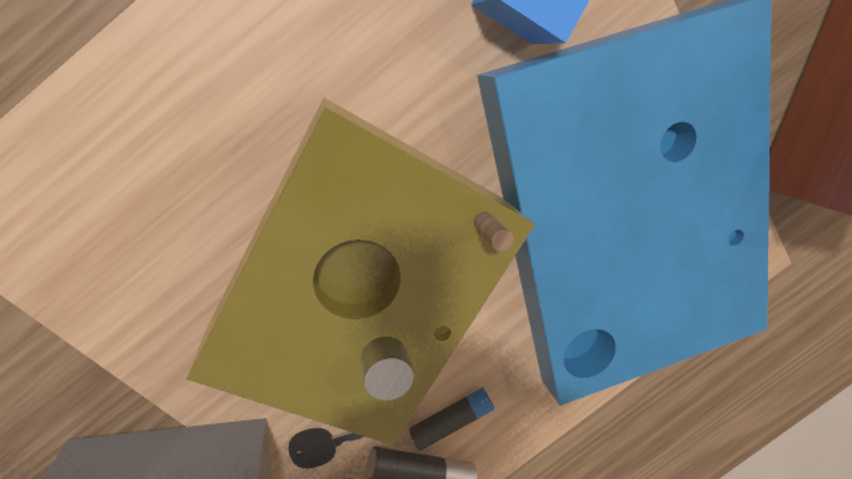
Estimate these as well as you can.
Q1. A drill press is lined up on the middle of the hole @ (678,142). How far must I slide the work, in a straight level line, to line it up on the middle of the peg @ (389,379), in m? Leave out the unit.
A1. 0.172

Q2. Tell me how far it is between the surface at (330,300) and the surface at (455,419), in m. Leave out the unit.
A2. 0.115

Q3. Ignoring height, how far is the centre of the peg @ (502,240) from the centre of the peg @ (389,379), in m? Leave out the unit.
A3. 0.076

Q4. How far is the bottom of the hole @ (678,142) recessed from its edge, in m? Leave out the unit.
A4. 0.015

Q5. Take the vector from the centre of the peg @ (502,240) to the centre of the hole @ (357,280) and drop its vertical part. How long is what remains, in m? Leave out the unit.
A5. 0.059

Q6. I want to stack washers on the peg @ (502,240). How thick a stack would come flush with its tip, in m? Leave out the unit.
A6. 0.024

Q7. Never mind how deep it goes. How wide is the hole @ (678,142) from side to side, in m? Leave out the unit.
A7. 0.019

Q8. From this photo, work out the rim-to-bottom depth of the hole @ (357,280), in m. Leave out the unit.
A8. 0.014

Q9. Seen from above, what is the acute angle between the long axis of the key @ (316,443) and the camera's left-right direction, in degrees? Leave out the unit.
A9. 11

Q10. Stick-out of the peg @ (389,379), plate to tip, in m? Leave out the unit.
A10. 0.017

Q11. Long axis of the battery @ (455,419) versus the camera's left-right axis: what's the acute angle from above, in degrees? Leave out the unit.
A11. 27

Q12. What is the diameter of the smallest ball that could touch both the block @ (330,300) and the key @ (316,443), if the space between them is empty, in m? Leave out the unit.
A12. 0.026

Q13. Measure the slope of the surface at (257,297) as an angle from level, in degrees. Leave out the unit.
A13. 0

